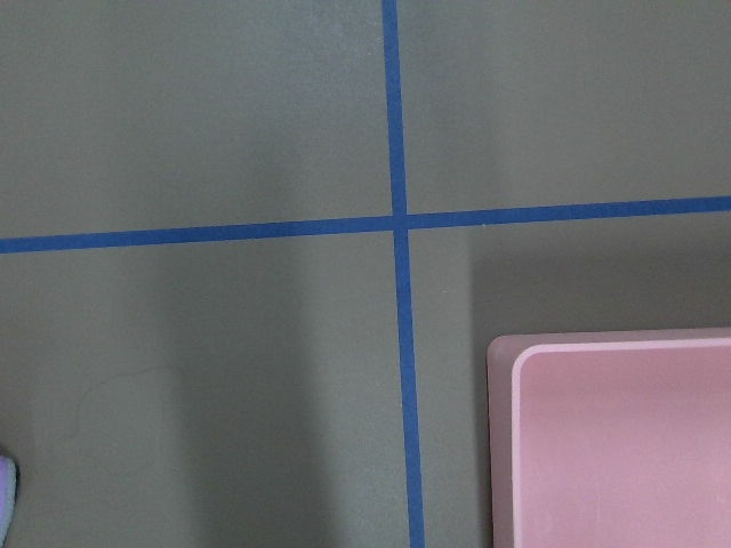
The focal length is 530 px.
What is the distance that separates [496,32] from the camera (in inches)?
13.91

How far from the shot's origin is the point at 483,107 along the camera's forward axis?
354mm

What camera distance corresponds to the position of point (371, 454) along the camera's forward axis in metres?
0.359

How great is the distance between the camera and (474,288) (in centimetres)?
35.6

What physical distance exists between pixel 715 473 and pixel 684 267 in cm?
13.9

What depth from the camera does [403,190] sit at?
356mm

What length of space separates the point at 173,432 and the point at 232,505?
0.064 metres

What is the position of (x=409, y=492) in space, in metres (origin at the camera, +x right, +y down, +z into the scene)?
(0.029, 0.150, 0.359)

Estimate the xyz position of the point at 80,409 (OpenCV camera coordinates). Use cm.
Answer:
(-19.7, 9.4, 36.2)

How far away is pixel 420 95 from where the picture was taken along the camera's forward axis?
35.5 cm

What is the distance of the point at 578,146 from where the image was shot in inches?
13.92

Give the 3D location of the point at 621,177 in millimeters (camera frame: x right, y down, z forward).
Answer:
(171, -64, 353)

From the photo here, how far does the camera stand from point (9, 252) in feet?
1.185

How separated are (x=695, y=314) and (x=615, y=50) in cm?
18.5

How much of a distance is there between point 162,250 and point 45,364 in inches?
4.47

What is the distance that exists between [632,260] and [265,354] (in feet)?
0.836

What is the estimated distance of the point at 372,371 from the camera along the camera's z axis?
358mm

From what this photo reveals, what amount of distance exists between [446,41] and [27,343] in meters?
0.351
